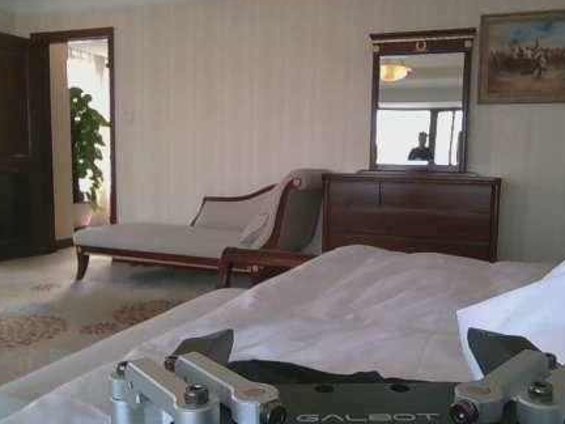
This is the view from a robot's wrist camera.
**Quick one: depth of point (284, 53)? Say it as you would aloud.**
Three hundred eighty-eight centimetres.

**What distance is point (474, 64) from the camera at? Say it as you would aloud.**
Three hundred thirty-eight centimetres.

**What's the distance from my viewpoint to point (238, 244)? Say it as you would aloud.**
Three hundred forty-two centimetres.

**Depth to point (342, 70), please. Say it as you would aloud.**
Three hundred seventy-three centimetres.

